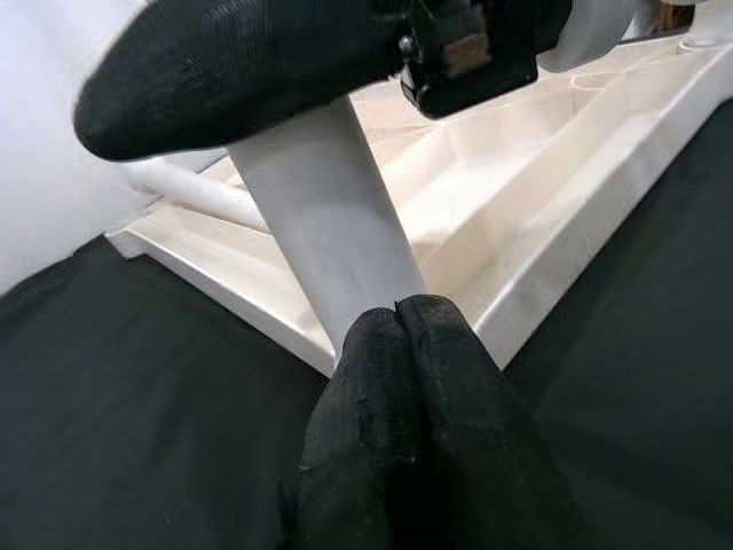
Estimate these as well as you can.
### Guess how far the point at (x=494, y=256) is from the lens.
0.193 metres or so.

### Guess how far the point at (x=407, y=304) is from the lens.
0.093 metres or so.

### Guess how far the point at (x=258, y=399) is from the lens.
0.236 metres or so.

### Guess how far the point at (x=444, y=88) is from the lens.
0.103 metres or so.

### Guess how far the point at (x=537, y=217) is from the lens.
0.200 metres or so.

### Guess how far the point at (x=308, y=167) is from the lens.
0.114 metres or so.

